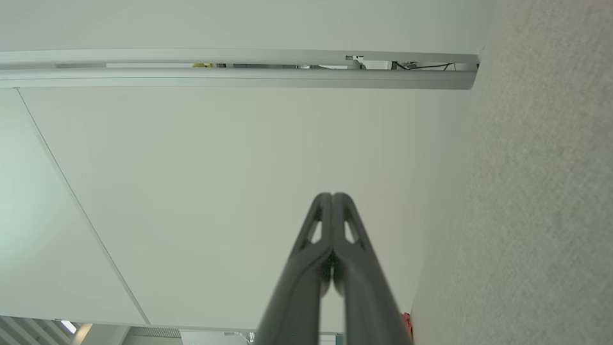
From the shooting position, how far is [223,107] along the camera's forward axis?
720 mm

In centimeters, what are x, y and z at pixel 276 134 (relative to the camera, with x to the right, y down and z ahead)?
(-6.7, -8.7, 73.9)

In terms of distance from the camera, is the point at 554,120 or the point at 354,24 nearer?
the point at 554,120

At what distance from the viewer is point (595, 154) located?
14.8 centimetres

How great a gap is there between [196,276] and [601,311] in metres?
1.098

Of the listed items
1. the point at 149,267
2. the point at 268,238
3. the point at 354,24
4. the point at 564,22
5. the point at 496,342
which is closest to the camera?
the point at 564,22

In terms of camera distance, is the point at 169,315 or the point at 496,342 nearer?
the point at 496,342

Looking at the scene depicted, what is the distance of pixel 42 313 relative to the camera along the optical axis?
4.122 ft

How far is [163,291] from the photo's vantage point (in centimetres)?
112.8

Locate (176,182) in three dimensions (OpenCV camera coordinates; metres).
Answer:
(-0.337, 0.026, 0.853)

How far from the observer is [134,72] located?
2.261ft

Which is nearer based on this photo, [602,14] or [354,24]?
[602,14]

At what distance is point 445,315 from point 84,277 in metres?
1.219

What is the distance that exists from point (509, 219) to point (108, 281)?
4.189ft

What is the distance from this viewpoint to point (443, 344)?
37.7cm

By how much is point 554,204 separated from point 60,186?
1.095 m

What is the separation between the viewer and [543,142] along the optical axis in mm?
193

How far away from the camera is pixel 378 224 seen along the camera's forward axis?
2.808 ft

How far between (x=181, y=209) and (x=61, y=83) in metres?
0.394

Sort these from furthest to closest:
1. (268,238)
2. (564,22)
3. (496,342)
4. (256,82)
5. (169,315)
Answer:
(169,315), (268,238), (256,82), (496,342), (564,22)

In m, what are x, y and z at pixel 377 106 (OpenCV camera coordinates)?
(0.154, -0.142, 0.669)

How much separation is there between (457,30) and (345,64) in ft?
0.718

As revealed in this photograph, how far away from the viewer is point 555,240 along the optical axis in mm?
175
